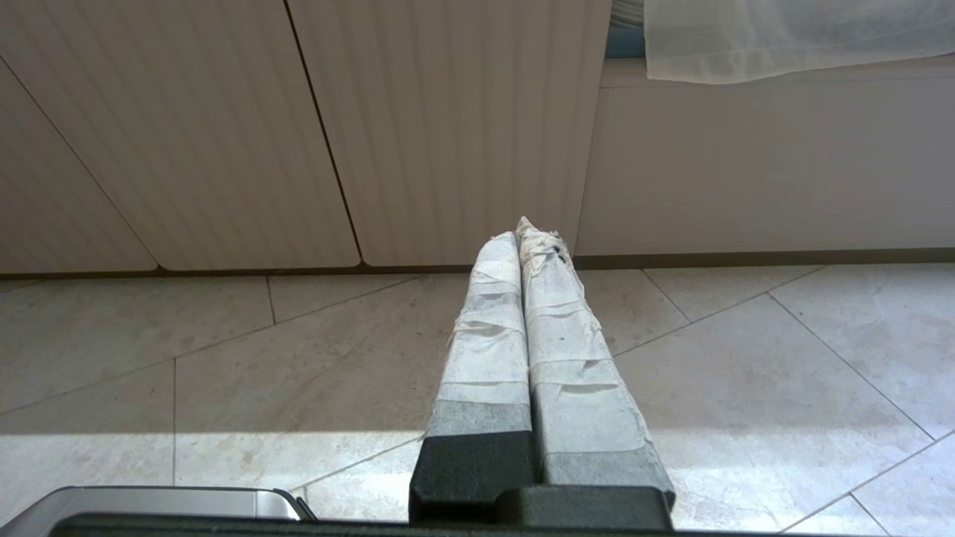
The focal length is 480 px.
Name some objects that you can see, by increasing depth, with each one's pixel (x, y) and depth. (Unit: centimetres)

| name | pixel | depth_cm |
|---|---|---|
| white sheer curtain | [699, 41] | 66.5 |
| beige cabinet | [199, 121] | 71.5 |
| beige cabinet | [448, 123] | 71.7 |
| beige cabinet | [55, 218] | 86.8 |

